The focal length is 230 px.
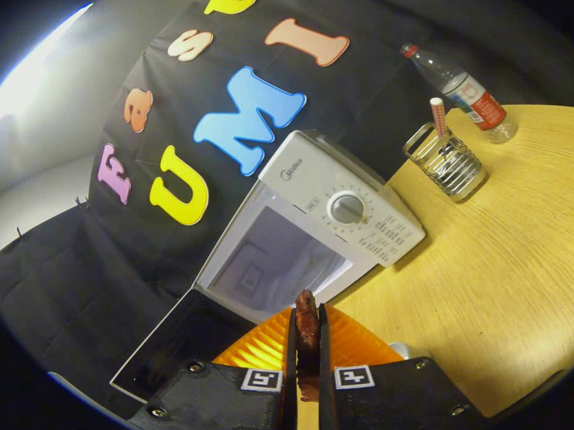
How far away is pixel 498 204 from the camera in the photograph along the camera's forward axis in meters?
0.194

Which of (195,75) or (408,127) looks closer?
(408,127)

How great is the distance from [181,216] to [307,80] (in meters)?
0.761

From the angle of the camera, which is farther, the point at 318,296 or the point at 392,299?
the point at 318,296

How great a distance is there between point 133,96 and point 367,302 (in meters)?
1.275

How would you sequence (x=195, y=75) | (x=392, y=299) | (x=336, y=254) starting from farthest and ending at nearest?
(x=195, y=75) > (x=336, y=254) > (x=392, y=299)

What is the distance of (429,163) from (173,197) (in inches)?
35.91

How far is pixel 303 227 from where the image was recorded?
1.018 feet

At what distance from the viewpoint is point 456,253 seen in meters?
0.223

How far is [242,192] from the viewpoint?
2.609 ft

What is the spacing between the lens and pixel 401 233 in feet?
0.913

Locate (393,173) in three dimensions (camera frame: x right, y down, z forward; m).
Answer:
(0.323, -0.149, 0.642)

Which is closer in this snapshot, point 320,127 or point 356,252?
point 356,252

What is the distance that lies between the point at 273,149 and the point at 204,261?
0.612 m

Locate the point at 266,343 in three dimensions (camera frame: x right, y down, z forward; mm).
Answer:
(-12, 72, 97)

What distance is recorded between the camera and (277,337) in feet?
0.335

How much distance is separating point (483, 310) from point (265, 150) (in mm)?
723

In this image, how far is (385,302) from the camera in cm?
28.0

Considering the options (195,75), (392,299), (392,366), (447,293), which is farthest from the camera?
(195,75)

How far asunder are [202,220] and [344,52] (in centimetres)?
86.5

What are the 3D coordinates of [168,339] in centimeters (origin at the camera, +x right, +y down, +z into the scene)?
(-18.4, 21.1, 26.5)

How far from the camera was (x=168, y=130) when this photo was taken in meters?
0.788

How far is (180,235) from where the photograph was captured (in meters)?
0.937
